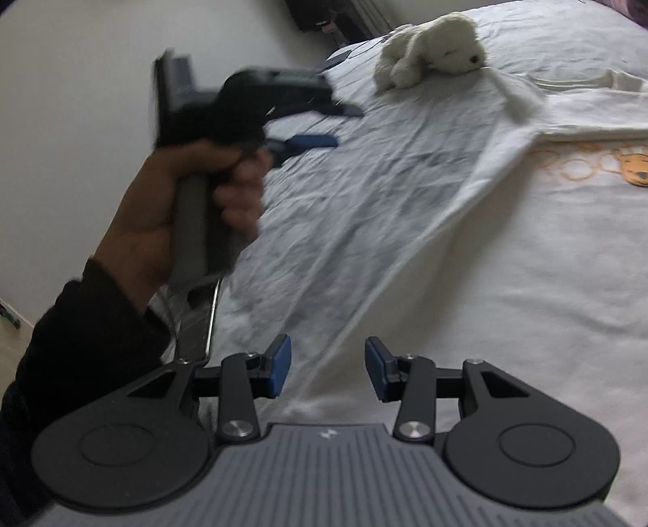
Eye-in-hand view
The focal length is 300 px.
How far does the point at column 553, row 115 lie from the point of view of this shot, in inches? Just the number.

9

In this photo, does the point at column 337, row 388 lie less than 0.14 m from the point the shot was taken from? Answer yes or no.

no

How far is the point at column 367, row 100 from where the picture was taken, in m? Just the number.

0.53

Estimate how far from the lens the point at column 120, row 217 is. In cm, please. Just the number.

18

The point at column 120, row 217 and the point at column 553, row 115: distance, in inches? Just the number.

16

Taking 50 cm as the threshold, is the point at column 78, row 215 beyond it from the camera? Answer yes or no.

yes

